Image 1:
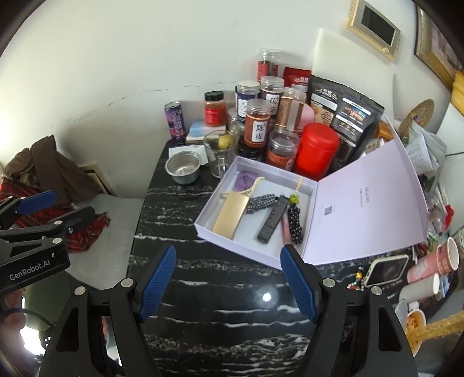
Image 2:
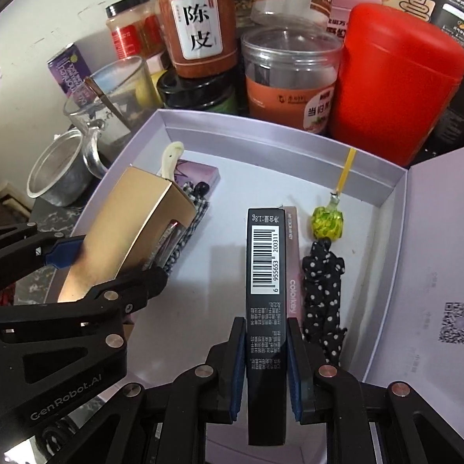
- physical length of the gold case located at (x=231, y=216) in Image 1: 9.6 centimeters
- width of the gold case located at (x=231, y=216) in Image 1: 4.4 centimeters
